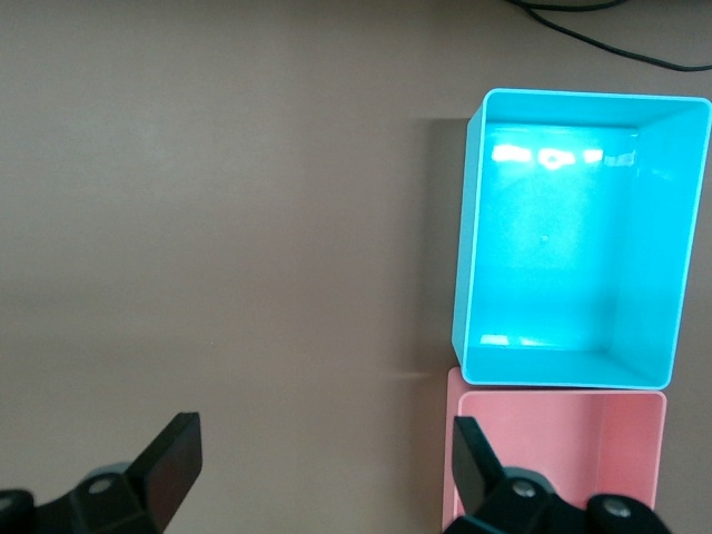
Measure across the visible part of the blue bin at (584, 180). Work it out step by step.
Physical span ≈ 31.6 cm
Opposite edges: (569, 385), (591, 93)
Span in the image = √((591 − 569)² + (385 − 93)²) = 293 px
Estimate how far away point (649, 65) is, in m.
0.527
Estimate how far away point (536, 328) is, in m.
0.577
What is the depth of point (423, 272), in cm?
56.4
